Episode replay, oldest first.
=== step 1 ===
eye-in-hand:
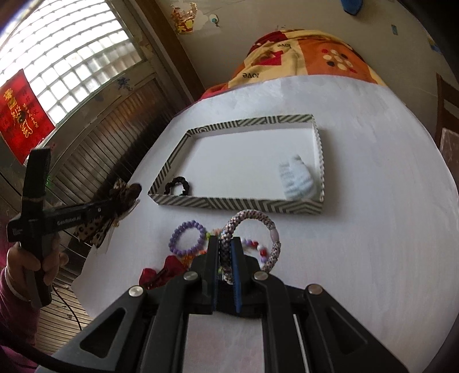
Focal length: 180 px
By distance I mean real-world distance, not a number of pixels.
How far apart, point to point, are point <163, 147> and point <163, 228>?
About 12.3 inches.

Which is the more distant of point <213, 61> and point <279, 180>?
Point <213, 61> is further away.

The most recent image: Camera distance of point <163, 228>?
12.7 inches or so.

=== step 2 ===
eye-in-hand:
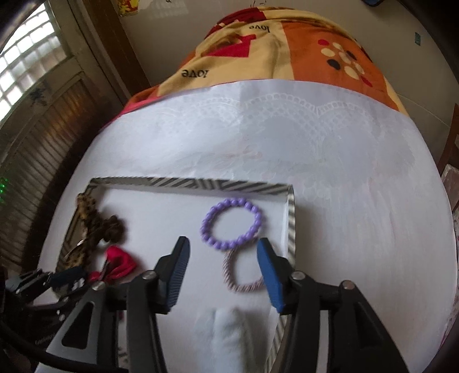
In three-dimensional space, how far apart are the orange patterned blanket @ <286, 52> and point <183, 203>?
Straight line: 13.4 inches.

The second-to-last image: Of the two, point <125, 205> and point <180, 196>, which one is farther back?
My answer is point <180, 196>.

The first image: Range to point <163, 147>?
Somewhere near 20.8 inches.

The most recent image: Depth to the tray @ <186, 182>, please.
Its depth is about 8.1 inches.

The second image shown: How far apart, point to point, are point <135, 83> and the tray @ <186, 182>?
24.4 inches or so.

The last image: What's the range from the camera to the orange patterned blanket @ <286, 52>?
Roughly 9.4 inches from the viewpoint.

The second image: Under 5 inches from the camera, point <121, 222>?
Nope.

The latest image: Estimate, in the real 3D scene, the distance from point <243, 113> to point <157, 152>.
About 5.8 inches, straight-line.

